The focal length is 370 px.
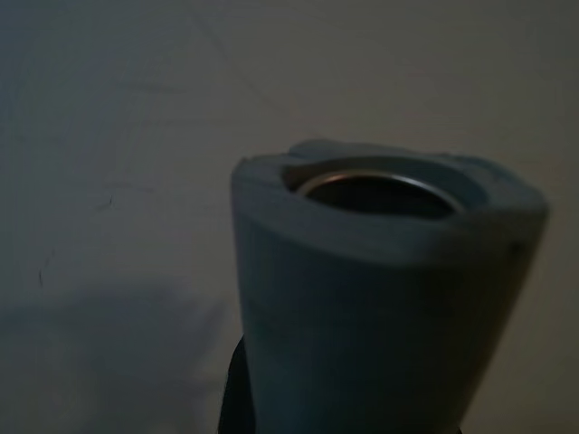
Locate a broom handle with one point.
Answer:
(380, 289)

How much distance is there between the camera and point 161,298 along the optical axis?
26.4 centimetres

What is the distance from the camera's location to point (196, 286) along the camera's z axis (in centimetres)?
26.0

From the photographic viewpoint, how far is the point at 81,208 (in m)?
0.224

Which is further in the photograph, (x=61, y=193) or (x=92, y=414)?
(x=92, y=414)

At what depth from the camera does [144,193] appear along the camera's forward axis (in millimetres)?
220

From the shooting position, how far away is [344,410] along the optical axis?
0.296ft

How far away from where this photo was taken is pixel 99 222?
0.752 feet

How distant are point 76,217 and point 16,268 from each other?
6.3 cm

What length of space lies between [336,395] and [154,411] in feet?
1.007

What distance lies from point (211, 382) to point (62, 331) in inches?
4.84

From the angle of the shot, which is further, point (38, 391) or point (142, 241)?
point (38, 391)

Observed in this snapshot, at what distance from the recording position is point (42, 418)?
32.9cm

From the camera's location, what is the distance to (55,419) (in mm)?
330

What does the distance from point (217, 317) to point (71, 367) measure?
13.4cm

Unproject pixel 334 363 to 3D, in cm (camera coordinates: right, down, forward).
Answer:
(1.0, 3.5, 8.5)

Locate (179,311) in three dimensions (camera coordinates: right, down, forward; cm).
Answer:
(-8.1, 7.3, 27.1)
